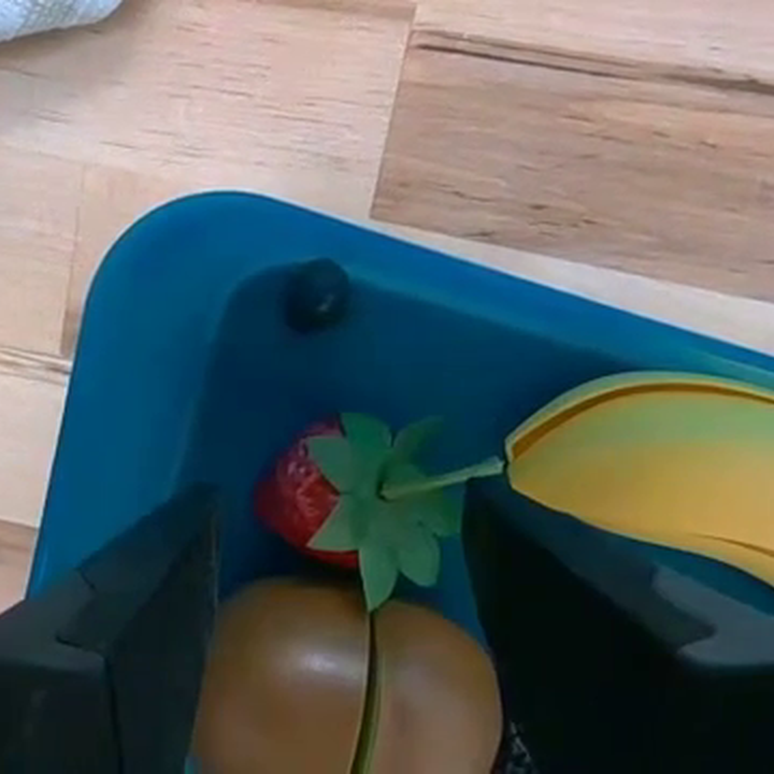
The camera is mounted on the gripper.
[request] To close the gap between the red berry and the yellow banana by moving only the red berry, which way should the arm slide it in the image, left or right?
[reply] Right.
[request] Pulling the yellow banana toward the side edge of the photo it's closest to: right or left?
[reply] Right.
